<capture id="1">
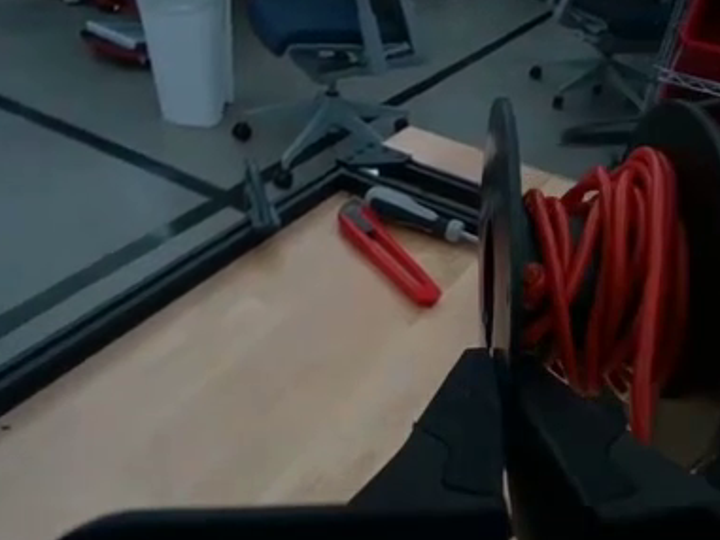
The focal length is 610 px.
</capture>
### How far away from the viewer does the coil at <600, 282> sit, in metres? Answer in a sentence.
Its depth is about 0.11 metres.

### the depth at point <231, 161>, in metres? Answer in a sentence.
That's 2.31 metres.

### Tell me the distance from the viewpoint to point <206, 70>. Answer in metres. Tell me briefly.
About 2.43 metres.

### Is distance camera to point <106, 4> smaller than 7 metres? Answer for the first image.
yes

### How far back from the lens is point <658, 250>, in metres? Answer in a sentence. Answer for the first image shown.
Point <658, 250> sits about 0.10 metres away.

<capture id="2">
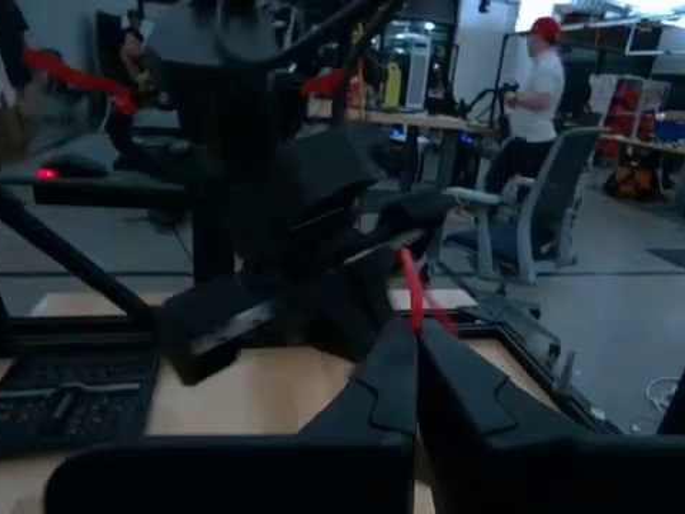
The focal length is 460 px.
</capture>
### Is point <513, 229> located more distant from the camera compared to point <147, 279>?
no

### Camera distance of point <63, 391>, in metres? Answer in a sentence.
It's about 0.53 metres away.

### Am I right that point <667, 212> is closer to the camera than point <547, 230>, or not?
no

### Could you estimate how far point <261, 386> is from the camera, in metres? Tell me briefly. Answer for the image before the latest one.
0.43 metres from the camera.

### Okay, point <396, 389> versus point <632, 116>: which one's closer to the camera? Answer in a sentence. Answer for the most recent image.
Point <396, 389> is the nearer one.

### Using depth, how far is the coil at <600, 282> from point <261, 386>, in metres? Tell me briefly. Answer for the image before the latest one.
Estimated: 0.35 metres.

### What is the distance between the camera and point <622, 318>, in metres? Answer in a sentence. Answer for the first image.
I'd say 0.11 metres.

